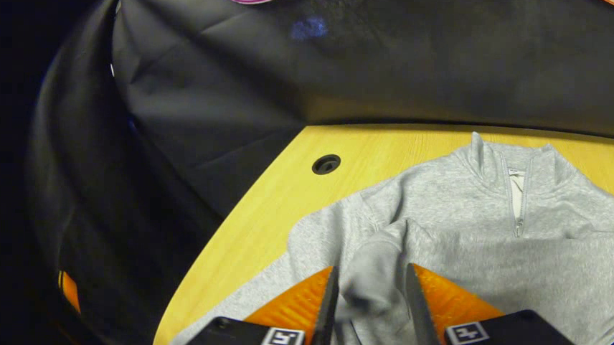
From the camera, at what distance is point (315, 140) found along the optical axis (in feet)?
1.647

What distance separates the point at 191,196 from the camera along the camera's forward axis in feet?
2.087

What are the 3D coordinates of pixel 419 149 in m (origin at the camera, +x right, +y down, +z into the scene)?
(0.186, -0.045, 0.352)

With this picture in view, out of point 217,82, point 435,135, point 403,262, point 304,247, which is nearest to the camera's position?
point 403,262

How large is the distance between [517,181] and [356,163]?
26.3cm

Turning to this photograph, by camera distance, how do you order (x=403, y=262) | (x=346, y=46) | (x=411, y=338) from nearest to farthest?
(x=411, y=338) → (x=403, y=262) → (x=346, y=46)

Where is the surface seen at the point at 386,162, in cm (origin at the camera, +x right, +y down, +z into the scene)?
(12.9, -1.9, 36.2)

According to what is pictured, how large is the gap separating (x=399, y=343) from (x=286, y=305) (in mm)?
146

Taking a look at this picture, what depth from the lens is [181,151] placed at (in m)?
0.549

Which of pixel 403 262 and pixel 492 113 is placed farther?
pixel 492 113

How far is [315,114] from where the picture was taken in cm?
47.2

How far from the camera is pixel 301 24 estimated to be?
0.307 meters

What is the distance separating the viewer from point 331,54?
33.5 centimetres

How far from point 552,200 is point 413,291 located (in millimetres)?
240

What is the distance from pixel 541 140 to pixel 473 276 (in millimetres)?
307

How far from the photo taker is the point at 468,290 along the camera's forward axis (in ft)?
0.501

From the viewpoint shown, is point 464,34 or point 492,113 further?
point 492,113

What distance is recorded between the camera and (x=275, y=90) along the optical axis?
1.434 feet

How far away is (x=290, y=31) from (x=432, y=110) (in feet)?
0.961

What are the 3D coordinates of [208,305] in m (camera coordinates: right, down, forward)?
(-0.176, 0.230, 0.285)

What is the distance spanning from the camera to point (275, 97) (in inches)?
17.86

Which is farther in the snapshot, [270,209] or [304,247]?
[270,209]

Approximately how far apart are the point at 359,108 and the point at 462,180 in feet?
0.798
